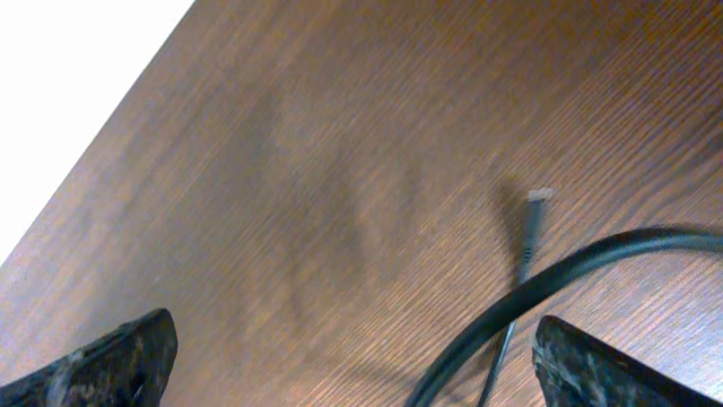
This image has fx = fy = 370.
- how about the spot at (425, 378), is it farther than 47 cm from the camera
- No
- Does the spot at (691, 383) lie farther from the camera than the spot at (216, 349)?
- No
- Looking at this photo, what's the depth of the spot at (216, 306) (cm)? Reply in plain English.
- Looks like 30.7 cm.
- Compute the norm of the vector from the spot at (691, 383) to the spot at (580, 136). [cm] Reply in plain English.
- Estimated: 14.5 cm.
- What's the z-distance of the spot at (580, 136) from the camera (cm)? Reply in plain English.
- I'd estimate 22.6 cm.
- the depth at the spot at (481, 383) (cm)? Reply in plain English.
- Looks like 22.6 cm.
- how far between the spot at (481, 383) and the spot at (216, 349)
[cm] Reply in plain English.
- That's roughly 20.8 cm.
